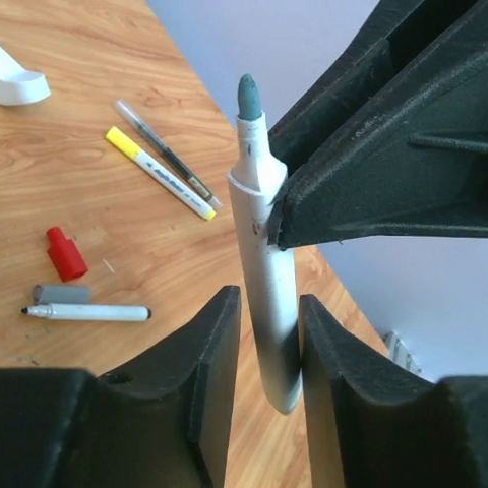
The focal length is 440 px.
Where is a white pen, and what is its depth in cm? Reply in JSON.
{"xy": [57, 310], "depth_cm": 24.4}
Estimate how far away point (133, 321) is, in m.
0.291
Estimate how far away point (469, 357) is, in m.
0.662
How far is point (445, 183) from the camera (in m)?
0.115
